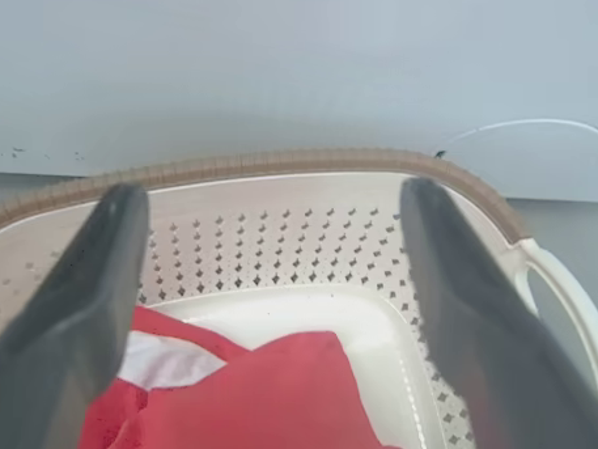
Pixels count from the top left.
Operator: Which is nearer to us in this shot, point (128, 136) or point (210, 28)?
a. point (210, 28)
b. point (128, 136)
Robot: a.
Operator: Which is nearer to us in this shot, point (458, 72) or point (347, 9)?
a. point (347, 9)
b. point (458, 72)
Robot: a.
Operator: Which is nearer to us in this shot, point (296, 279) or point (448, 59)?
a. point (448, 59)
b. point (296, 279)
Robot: a.
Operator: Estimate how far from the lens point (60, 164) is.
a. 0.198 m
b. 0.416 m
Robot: b.
